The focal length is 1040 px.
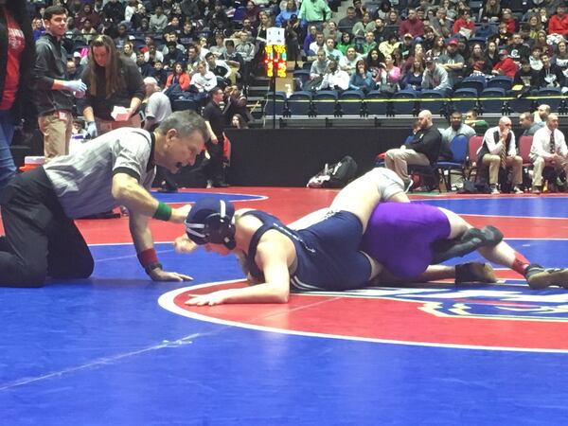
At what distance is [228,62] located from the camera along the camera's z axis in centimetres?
2066

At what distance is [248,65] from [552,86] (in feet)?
21.3

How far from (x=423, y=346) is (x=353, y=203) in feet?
4.78

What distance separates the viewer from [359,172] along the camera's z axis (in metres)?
16.7

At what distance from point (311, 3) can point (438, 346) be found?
1949 cm

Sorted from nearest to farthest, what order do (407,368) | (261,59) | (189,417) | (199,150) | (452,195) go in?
(189,417) < (407,368) < (199,150) < (452,195) < (261,59)

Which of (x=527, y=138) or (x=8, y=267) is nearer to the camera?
(x=8, y=267)

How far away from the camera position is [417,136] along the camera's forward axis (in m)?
15.0

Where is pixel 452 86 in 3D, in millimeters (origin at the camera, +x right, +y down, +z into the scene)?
(2922, -2185, 17969)

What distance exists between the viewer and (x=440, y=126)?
1739cm

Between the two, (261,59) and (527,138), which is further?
(261,59)

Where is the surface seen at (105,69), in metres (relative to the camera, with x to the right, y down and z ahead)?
(-1.54, -1.24, 8.98)

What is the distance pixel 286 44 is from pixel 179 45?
2726 mm

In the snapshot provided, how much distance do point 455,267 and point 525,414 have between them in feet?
8.94

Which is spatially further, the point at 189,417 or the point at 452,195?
the point at 452,195

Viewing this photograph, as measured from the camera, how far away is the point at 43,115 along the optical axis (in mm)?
8734

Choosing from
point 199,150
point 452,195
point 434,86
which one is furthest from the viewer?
point 434,86

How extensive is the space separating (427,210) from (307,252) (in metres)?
0.67

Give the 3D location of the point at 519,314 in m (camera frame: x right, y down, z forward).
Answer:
(0.99, 0.43, 4.38)

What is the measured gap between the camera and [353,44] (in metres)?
20.5

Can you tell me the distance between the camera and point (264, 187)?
16516mm

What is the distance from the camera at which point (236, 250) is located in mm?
4766

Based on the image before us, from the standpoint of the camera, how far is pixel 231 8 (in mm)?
24453
